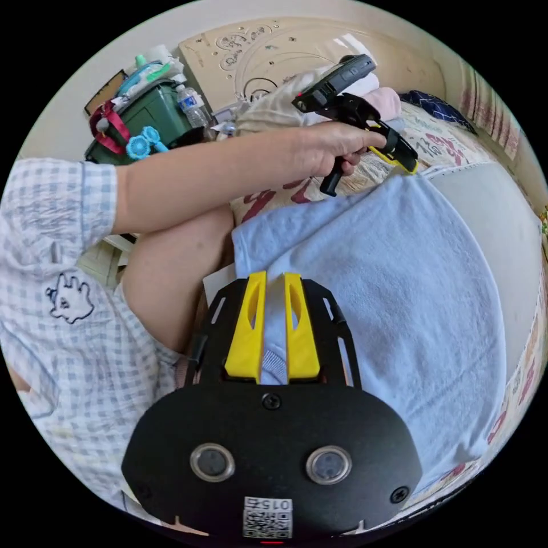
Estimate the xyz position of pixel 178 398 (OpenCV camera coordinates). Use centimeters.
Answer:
(-3.3, 4.3, 4.2)

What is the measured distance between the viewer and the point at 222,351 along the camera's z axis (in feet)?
0.220

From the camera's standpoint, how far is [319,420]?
0.125 ft

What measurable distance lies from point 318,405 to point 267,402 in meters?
0.017

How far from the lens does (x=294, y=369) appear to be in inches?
2.38

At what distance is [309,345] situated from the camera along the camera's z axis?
6.9 centimetres

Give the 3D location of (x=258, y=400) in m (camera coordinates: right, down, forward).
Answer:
(-0.004, 0.040, 0.045)

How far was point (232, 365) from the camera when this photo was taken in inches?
2.42

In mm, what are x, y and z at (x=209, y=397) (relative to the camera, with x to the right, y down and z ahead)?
(-22, 41, 45)

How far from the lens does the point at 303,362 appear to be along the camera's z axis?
63 millimetres

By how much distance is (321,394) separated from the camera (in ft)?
0.149

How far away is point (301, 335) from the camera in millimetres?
74

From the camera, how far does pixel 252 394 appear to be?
0.152 feet
